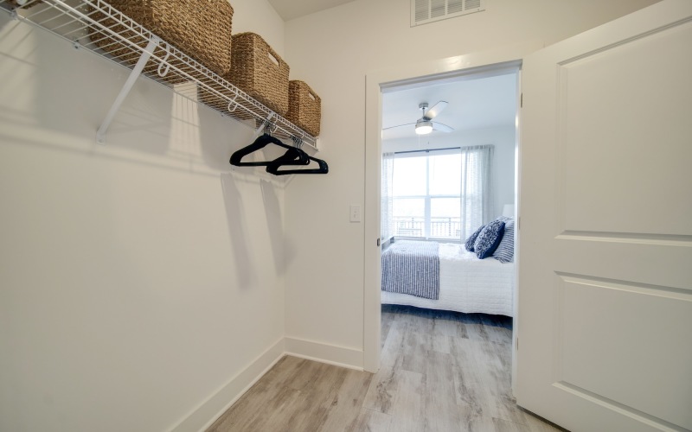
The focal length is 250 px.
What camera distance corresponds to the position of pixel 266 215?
68.4 inches

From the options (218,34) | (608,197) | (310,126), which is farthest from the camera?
(310,126)

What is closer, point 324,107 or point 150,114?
point 150,114

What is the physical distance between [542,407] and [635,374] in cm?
45

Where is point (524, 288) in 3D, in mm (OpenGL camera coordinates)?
(998, -403, -1374)

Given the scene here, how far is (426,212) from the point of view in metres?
5.02

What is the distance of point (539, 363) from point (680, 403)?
0.46 m

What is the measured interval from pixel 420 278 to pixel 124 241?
2514 millimetres

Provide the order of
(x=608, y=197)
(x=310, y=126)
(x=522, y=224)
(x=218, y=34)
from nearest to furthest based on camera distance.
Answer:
(x=218, y=34) → (x=608, y=197) → (x=522, y=224) → (x=310, y=126)

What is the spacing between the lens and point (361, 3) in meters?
1.71

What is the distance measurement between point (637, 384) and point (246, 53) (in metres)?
2.33

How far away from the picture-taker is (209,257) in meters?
1.29

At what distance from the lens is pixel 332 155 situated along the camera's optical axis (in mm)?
1796

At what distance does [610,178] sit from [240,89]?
5.81 ft

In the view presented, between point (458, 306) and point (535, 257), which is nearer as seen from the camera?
point (535, 257)

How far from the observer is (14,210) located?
0.68 m

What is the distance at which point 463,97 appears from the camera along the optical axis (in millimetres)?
3113

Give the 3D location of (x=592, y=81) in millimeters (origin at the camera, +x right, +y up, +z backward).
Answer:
(1185, 646, -1181)

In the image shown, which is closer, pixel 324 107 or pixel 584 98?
pixel 584 98

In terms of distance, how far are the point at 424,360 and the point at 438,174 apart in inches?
149

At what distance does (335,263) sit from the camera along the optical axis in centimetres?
180

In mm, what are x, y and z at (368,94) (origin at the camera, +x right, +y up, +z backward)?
(151, 834, -1688)

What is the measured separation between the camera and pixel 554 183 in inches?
50.4
